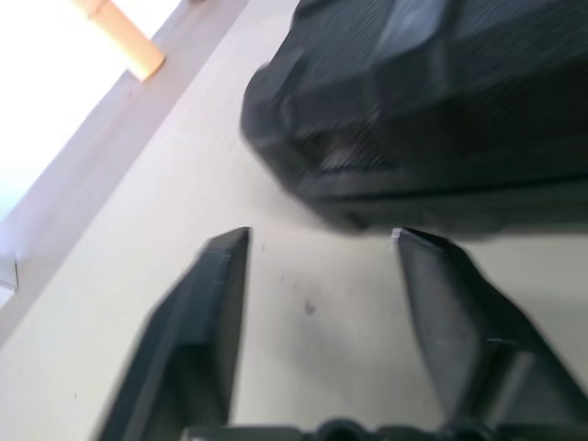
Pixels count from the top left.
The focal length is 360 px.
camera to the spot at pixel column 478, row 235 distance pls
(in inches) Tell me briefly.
Estimated at 4.3 inches.

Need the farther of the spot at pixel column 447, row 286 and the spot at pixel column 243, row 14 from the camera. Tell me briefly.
Farther: the spot at pixel column 243, row 14

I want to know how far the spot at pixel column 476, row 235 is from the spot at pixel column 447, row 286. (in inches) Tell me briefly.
Best guess: 1.7 inches.

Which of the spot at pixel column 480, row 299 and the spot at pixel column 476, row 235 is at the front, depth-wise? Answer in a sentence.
The spot at pixel column 480, row 299 is the nearer one.

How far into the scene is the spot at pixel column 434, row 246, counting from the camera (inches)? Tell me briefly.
3.3 inches from the camera.

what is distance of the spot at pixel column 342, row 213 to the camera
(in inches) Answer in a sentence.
I'd estimate 4.8 inches.

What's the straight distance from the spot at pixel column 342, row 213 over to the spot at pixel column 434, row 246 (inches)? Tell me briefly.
1.7 inches or so.

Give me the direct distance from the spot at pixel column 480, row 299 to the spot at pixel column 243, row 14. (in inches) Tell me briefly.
roughly 14.4 inches

